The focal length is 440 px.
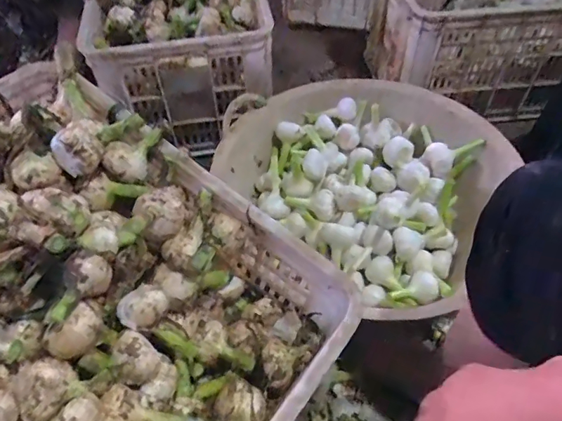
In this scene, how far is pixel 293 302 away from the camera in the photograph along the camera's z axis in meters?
0.583

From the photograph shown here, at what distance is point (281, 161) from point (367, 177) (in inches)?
6.74

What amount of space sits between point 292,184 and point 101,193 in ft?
1.216

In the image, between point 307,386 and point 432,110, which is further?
point 432,110

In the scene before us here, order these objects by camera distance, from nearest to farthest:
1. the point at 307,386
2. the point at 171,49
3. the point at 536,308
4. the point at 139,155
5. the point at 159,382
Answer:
the point at 307,386 < the point at 159,382 < the point at 139,155 < the point at 171,49 < the point at 536,308

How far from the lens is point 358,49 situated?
125.8cm

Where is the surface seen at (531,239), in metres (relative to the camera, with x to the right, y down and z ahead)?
(0.494, 0.058, 0.878)

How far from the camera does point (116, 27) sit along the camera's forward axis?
2.830 ft

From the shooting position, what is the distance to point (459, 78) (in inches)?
37.90

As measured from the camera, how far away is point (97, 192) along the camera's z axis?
50.2 cm

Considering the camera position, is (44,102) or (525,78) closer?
(44,102)

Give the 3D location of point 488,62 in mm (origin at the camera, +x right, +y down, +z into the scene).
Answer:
(423, -302, 907)

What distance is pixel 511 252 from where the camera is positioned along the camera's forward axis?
88.9cm

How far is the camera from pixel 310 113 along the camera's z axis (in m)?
0.886

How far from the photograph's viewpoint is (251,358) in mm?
502

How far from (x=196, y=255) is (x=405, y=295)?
35.8 centimetres

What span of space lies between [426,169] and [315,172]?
0.644 feet

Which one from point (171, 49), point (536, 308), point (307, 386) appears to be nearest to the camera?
point (307, 386)

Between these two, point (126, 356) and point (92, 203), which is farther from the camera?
point (92, 203)

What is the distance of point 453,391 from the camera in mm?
346

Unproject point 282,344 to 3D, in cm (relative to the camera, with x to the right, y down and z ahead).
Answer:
(0.1, 15.3, 50.6)

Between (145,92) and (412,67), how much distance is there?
0.560m

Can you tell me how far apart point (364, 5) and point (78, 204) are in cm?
98.9
